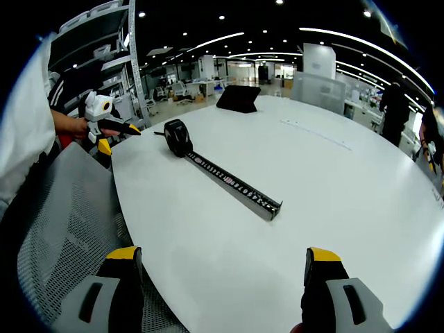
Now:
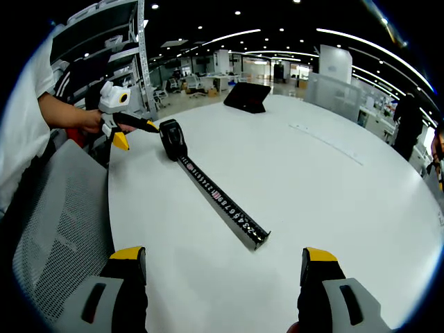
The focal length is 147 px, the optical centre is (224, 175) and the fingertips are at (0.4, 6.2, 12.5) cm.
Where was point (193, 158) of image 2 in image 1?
[200, 152]
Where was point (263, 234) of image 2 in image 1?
[276, 205]
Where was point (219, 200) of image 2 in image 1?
[232, 184]
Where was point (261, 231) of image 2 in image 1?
[273, 203]
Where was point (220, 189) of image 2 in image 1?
[230, 174]
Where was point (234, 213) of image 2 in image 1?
[247, 192]
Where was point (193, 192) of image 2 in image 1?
[205, 182]
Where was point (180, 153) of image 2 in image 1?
[186, 150]
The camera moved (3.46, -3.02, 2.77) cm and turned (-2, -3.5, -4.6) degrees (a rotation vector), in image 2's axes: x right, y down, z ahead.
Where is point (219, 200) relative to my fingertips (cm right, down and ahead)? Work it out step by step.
Match in image 1: (232, 184)
Lens distortion: small
Corrected for the turn = (232, 184) rotated by (2, 3.5, 4.6) degrees = (240, 180)
Disparity in x = 240 − 219 = 21 px
Pixels from centre = 240 − 224 = 16 px
Depth = (focal length × move right − pixels from centre × move ahead) ÷ disparity = (147 × 3.46 − 16 × 2.77) ÷ 21 = (508.62 − 44.32) ÷ 21 = 464.3 ÷ 21 = 22.1 cm
Right of the camera = (x − centre x) × depth ÷ focal length = (219 − 224) × 22.1 ÷ 147 = -0.8 cm
Down from the camera = (y − centre y) × depth ÷ focal length = (200 − 175) × 22.1 ÷ 147 = 3.8 cm
From the fingertips = (right, down, depth) − fingertips = (-0.8, 3.8, 22.1) − (0.4, 6.2, 12.5) = (-1.2, -2.4, 9.6) cm
Between the fingers? no
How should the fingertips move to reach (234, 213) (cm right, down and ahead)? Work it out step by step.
Match in image 1: (247, 192)
Lens distortion: small
Corrected for the turn = (247, 192) rotated by (2, 3.5, 4.6) degrees = (255, 189)
Disparity in y = 189 − 213 = -24 px
Pixels from centre = 189 − 175 = 14 px
Depth = (focal length × move down − pixels from centre × move ahead) ÷ disparity = (147 × (-3.02) − 14 × 2.77) ÷ (-24) = (-443.94 − 38.78) ÷ (-24) = -482.72 ÷ (-24) = 20.1 cm
Right of the camera = (x − centre x) × depth ÷ focal length = (234 − 224) × 20.1 ÷ 147 = 1.4 cm
Down from the camera = (y − centre y) × depth ÷ focal length = (213 − 175) × 20.1 ÷ 147 = 5.2 cm
From the fingertips = (right, down, depth) − fingertips = (1.4, 5.2, 20.1) − (0.4, 6.2, 12.5) = (1.0, -1.0, 7.6) cm
Between the fingers? no
